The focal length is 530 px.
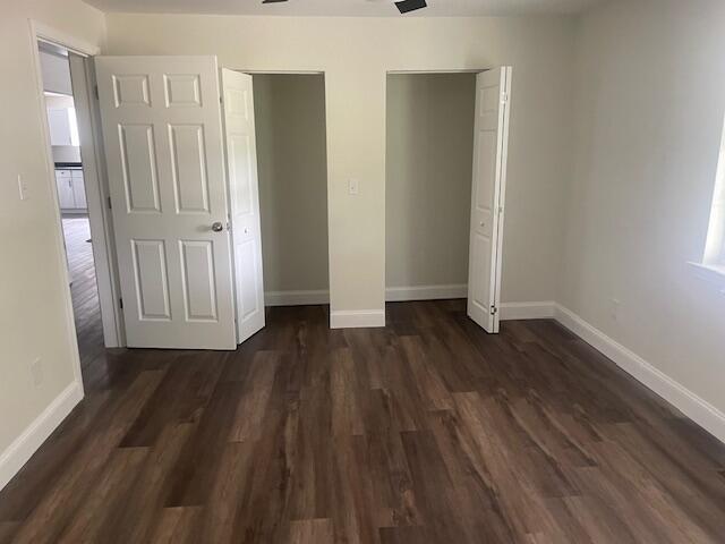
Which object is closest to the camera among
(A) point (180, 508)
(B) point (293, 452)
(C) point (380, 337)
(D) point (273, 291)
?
(A) point (180, 508)

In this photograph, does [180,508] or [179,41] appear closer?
[180,508]

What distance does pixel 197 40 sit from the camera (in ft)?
12.8

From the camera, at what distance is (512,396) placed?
10.8 feet

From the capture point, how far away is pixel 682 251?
9.98ft

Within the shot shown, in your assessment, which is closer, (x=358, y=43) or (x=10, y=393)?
(x=10, y=393)

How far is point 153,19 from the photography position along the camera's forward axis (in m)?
3.86

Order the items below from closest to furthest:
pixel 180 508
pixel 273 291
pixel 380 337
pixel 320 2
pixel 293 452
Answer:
pixel 180 508 → pixel 293 452 → pixel 320 2 → pixel 380 337 → pixel 273 291

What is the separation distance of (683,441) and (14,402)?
3.38m

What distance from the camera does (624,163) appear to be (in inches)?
141

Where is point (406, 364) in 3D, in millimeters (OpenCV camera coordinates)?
(312, 661, 3768)

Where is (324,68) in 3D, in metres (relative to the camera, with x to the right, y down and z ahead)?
(-0.29, -1.56, 4.05)

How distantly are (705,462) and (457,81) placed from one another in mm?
3710

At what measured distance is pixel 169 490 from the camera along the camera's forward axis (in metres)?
2.41

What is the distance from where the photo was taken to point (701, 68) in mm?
2836

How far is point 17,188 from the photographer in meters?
2.62

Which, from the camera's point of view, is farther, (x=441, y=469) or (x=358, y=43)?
(x=358, y=43)

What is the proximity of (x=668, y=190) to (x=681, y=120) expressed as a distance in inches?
15.8

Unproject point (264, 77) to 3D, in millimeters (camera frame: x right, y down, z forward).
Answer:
(-883, -1750, 4742)

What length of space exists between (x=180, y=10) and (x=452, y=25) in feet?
6.63

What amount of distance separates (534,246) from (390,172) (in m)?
1.52

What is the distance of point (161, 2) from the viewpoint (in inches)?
140

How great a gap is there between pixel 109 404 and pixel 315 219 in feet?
8.32
